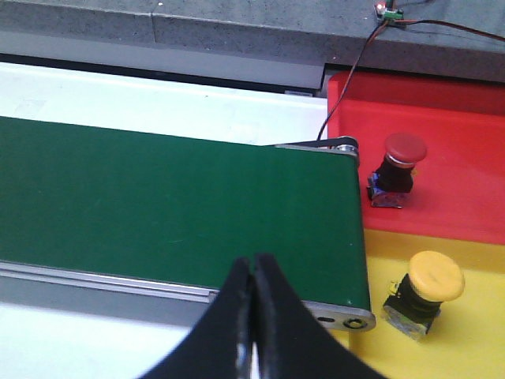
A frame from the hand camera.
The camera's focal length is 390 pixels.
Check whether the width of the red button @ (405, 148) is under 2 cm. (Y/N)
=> N
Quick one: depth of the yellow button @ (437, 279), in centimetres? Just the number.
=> 26.9
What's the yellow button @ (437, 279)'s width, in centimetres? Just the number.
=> 3.6
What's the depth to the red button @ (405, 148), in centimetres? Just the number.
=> 35.7
